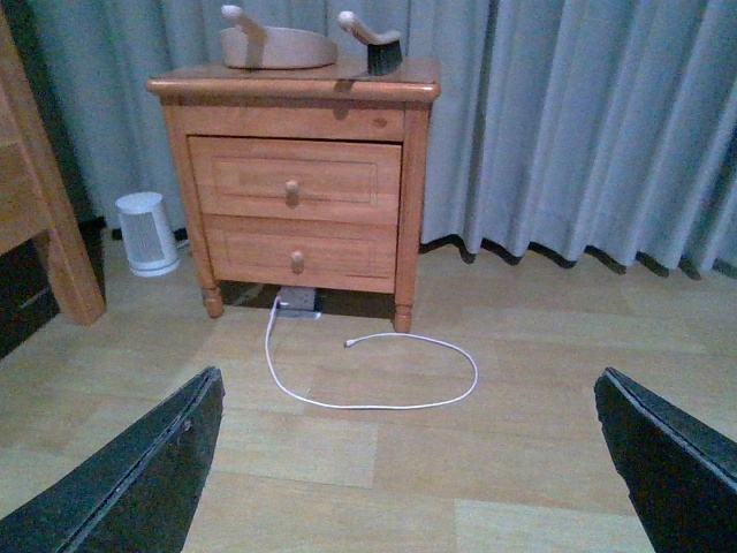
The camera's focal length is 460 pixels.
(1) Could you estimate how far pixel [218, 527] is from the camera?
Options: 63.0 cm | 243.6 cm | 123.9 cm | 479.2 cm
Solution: 63.0 cm
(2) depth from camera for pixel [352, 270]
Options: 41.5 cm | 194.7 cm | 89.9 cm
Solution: 89.9 cm
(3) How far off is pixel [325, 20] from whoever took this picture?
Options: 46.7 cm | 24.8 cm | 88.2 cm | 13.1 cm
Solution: 88.2 cm
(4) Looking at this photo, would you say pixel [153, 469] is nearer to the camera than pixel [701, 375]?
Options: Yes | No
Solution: Yes
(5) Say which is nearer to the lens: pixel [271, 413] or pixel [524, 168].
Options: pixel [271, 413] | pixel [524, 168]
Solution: pixel [271, 413]
